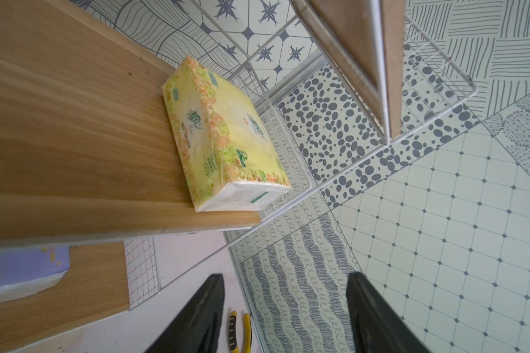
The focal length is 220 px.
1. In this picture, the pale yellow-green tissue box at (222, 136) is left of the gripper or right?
left
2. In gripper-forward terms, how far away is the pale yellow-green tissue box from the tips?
0.089 meters
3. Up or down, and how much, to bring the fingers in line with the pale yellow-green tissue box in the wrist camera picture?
0.033 meters up
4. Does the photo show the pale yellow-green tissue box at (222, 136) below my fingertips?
no
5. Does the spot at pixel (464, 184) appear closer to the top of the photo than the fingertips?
yes
